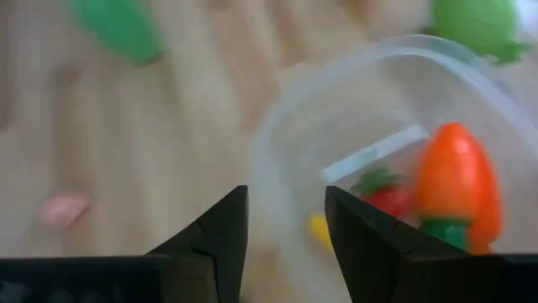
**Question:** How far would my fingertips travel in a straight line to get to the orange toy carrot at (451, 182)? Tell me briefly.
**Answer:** 111 mm in a straight line.

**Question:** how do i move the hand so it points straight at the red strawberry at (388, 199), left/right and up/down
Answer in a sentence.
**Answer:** That's 70 mm right and 38 mm down.

